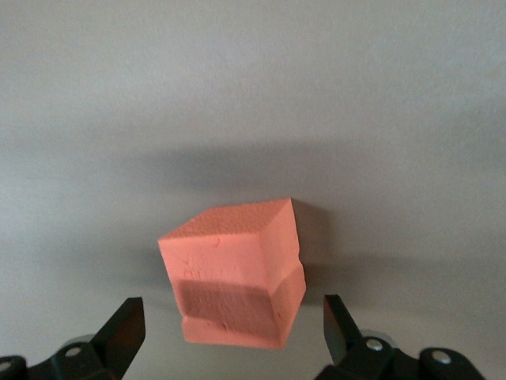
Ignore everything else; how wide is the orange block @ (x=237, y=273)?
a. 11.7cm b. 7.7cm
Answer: b.
